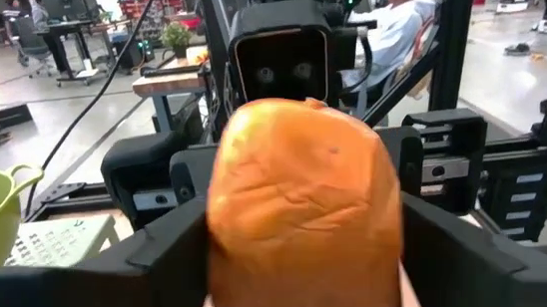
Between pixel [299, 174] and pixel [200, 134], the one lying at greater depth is pixel [200, 134].
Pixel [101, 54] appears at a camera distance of 207 in.
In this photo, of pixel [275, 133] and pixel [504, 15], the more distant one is pixel [504, 15].
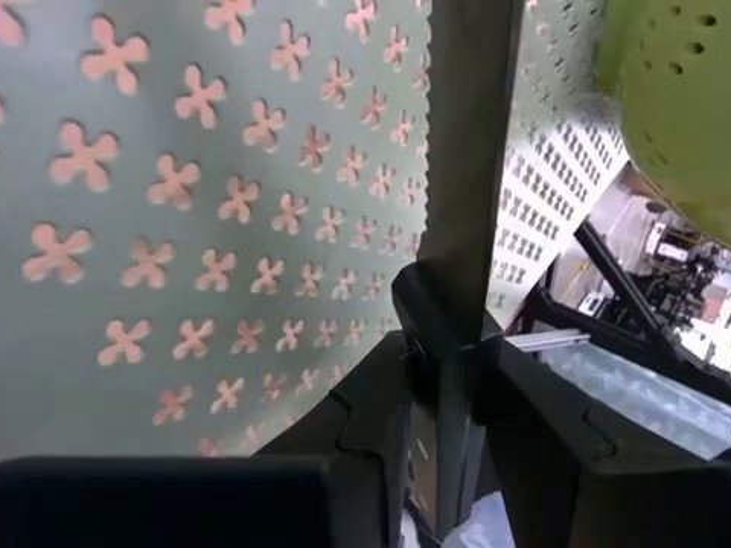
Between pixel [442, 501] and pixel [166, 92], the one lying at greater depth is pixel [442, 501].
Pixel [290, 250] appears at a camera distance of 3 in.
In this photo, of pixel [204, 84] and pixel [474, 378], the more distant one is pixel [474, 378].
